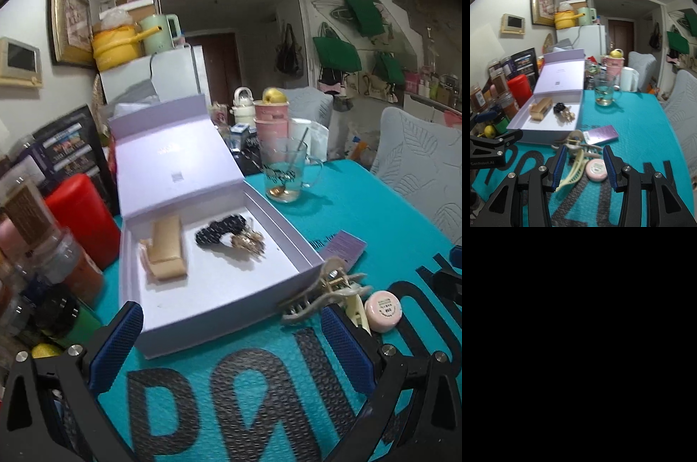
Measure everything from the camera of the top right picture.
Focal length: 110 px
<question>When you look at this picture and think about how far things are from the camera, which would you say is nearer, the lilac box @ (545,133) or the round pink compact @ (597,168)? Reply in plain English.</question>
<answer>Between the lilac box @ (545,133) and the round pink compact @ (597,168), the one more in the foreground is the round pink compact.</answer>
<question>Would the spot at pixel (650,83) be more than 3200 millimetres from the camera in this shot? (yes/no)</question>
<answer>no</answer>
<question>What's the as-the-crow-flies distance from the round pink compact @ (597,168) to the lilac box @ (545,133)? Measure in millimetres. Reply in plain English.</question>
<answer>The real-world distance between the round pink compact @ (597,168) and the lilac box @ (545,133) is approximately 153 millimetres.</answer>
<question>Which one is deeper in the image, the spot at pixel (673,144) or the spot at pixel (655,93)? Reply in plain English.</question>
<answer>Comparing the spot at pixel (655,93) with the spot at pixel (673,144), the object at greater depth is the spot at pixel (655,93).</answer>
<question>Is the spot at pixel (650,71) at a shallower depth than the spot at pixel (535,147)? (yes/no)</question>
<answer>no</answer>
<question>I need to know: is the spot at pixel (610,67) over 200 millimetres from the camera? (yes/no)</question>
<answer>yes</answer>
